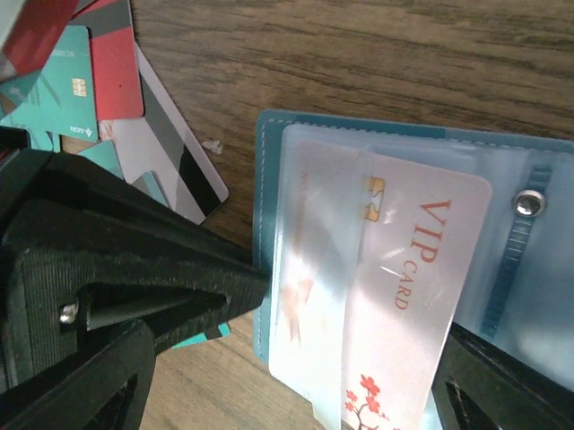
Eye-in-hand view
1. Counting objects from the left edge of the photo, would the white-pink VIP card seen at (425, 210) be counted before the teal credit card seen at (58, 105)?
no
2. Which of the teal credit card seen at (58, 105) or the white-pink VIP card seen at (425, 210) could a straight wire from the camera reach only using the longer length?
the teal credit card
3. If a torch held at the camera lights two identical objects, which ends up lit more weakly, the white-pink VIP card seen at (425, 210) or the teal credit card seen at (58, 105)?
the teal credit card
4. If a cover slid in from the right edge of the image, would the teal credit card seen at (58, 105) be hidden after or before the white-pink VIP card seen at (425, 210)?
after
